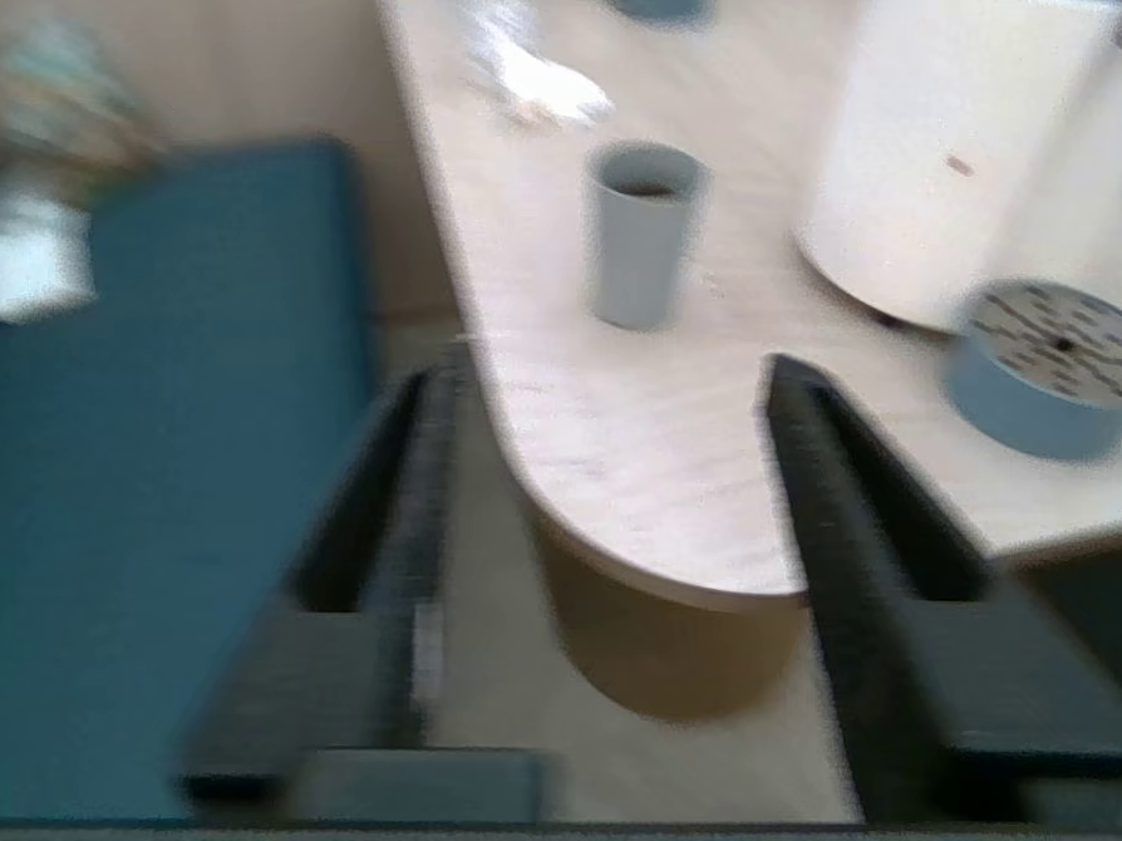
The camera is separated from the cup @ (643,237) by 54.4 centimetres.
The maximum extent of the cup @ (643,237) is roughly 13.1 centimetres.
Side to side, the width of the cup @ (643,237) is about 6.6 centimetres.
